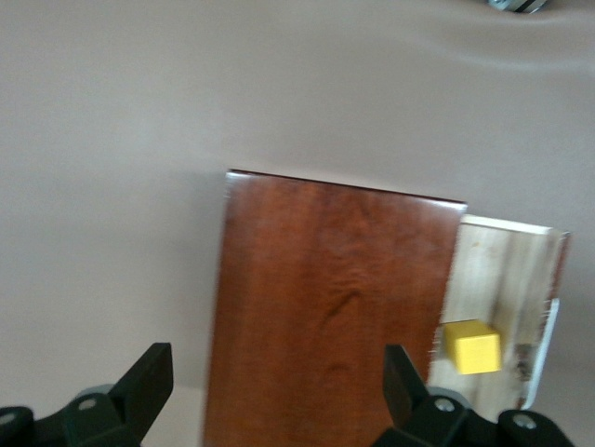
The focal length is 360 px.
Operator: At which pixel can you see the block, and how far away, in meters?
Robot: x=471, y=346, 0.451 metres
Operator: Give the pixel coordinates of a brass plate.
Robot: Not visible.
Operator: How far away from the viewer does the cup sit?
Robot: No cup visible.
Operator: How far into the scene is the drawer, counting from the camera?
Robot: Approximately 0.477 metres.
